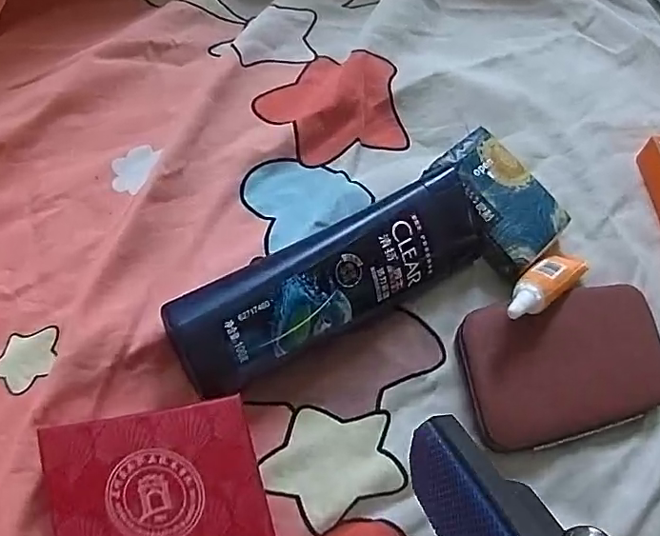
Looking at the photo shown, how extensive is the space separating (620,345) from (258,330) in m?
0.162

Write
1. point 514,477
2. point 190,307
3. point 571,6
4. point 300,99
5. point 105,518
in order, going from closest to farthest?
point 105,518 < point 190,307 < point 514,477 < point 300,99 < point 571,6

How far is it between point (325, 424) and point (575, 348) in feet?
0.364

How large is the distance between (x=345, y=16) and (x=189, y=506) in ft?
0.899

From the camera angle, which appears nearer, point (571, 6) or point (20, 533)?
point (20, 533)

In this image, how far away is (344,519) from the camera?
0.201 m

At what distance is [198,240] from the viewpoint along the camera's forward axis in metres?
0.240

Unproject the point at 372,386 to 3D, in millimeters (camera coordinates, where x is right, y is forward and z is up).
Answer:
(18, 227, -46)

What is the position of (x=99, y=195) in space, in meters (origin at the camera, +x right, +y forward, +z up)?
(-0.100, 0.242, 0.032)

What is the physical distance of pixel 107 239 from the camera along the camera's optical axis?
224 millimetres

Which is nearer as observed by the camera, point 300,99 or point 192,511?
point 192,511

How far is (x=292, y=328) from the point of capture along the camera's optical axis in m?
0.206

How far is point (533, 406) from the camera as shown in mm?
221

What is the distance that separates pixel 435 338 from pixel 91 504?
0.146m

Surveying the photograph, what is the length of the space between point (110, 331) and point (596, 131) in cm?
28.0

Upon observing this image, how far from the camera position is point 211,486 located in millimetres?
171

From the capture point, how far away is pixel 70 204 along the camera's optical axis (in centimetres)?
23.7

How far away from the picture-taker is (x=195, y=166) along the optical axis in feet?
0.831

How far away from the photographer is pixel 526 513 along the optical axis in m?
0.086

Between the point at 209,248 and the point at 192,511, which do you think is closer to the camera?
the point at 192,511

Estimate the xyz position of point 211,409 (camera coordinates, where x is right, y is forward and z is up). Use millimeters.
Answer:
(-37, 183, -46)

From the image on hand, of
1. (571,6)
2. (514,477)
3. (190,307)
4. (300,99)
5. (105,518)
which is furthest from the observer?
(571,6)

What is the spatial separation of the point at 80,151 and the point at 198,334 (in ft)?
0.389
